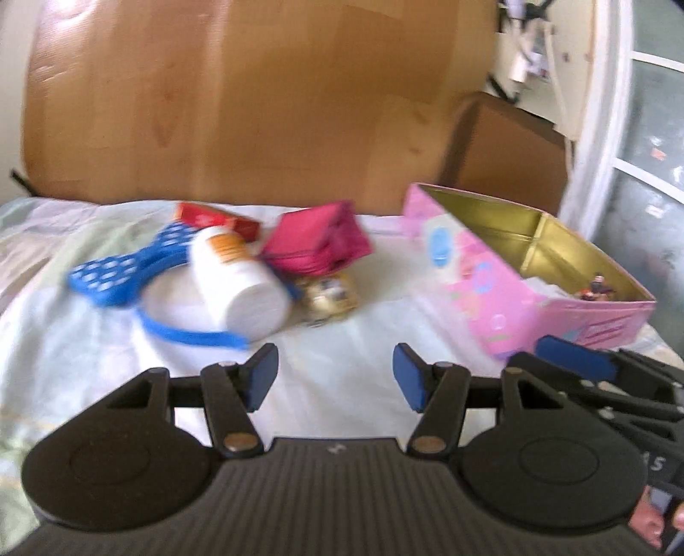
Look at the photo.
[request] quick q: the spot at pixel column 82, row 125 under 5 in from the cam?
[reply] no
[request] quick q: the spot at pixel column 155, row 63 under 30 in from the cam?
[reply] yes
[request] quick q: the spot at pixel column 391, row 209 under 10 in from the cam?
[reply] no
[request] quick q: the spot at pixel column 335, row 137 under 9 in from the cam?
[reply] no
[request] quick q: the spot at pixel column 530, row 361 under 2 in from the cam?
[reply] no
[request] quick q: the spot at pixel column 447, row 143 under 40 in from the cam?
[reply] yes
